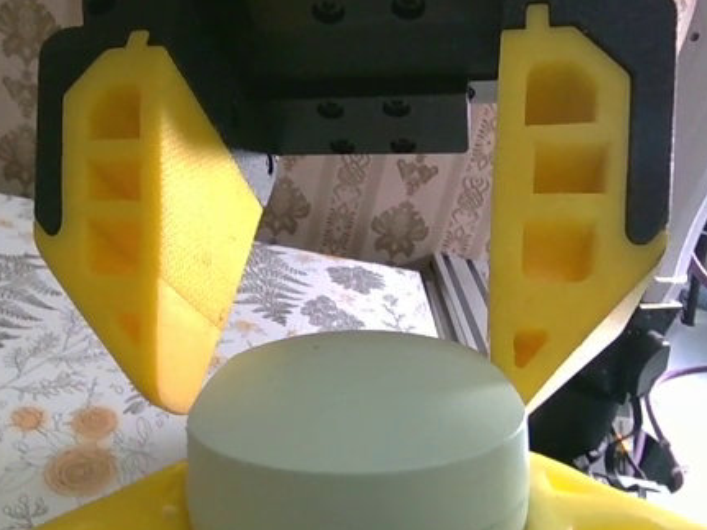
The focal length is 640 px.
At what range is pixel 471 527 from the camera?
0.062 metres

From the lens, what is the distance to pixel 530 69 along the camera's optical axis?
9.9cm

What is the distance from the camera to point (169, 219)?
0.113 m

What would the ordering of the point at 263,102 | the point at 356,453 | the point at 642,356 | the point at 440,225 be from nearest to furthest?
the point at 356,453 → the point at 263,102 → the point at 642,356 → the point at 440,225

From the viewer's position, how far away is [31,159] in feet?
2.275

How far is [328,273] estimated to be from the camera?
660mm

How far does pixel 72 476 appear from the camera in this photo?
1.193 ft

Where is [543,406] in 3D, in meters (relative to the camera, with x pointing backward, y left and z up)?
(-0.462, -0.137, -0.102)

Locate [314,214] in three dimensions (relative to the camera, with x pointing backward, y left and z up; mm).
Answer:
(-734, 45, 58)

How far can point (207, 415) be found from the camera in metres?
0.073

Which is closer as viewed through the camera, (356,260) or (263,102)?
(263,102)

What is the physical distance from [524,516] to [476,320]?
0.581m

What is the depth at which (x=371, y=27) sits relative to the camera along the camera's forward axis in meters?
0.132

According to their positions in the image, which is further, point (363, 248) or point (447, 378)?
point (363, 248)

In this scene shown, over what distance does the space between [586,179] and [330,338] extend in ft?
0.156

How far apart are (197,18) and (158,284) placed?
5.5 centimetres

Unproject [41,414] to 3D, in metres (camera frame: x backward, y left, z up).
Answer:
(-0.398, 0.196, -0.094)

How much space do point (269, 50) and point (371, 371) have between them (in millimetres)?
87

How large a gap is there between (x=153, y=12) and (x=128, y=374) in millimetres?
66

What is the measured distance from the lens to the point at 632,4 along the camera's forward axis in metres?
0.097

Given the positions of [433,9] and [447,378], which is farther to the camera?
[433,9]

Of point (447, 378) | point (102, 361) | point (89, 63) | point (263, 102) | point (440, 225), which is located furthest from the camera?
point (440, 225)
